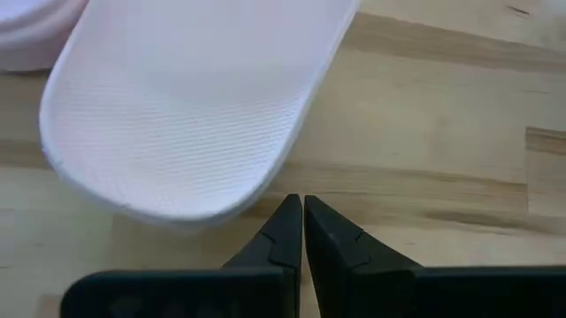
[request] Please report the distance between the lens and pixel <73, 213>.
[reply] 4.3 inches
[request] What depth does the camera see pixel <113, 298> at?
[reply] 1.4 inches
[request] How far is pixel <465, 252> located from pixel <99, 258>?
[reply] 6.4 inches
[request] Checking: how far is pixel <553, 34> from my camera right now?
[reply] 6.3 inches
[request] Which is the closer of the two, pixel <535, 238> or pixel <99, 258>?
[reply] pixel <99, 258>
